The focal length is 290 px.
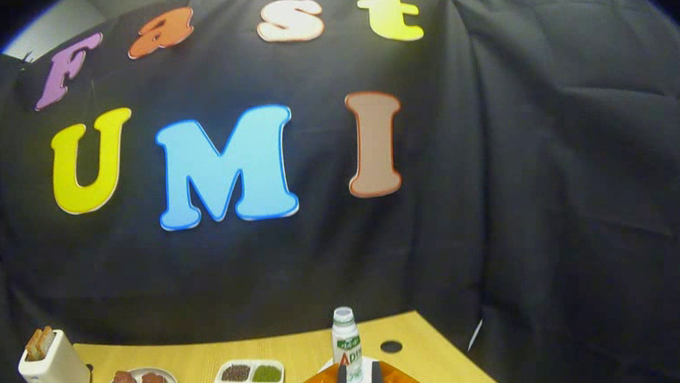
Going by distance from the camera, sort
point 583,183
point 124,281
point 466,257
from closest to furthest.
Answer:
point 583,183
point 124,281
point 466,257

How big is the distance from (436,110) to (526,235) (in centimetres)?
45.4

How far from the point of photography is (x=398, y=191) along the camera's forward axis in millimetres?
736

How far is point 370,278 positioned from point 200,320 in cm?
47.1

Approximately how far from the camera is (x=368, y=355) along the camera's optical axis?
1.903 feet

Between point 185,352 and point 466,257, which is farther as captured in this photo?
point 466,257

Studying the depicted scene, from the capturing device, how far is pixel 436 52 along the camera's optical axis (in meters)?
0.738

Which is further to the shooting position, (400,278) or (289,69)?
(400,278)

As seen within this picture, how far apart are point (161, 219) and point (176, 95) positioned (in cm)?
33.9

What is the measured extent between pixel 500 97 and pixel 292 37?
0.570 meters

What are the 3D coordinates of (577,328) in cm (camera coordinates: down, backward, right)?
(33.3, -42.2, 56.5)

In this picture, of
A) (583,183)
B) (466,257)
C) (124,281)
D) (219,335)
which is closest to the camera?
(583,183)

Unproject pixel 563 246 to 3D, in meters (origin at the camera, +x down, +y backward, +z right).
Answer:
(0.115, -0.505, 0.518)

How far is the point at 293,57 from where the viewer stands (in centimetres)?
64.5

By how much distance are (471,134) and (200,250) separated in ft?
2.516

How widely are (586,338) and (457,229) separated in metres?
0.501

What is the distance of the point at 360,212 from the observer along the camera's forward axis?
71.0 cm

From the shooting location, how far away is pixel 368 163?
0.703m

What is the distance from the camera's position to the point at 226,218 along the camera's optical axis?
2.017 feet

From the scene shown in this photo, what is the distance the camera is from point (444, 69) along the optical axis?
2.389ft

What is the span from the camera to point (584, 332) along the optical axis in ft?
1.313

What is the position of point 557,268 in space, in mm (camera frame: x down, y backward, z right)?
(180, -511, 515)
